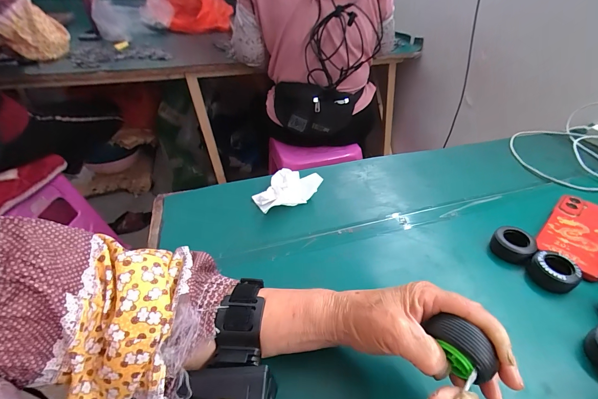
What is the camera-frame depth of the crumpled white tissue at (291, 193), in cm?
44.7
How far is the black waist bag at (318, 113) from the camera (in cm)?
94.7
